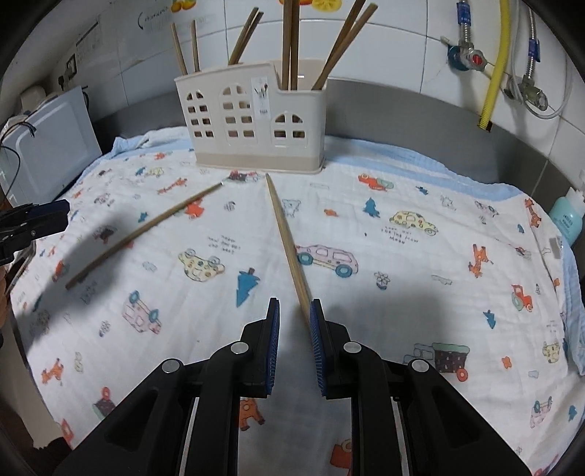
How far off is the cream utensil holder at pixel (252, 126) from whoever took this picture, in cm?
roughly 23.7 centimetres
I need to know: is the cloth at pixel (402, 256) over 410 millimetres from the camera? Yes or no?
no
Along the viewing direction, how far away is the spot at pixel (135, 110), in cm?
roughly 36.6 centimetres
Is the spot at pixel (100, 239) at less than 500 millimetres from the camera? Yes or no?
yes
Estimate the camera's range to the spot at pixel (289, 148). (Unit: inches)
roughly 9.9 inches
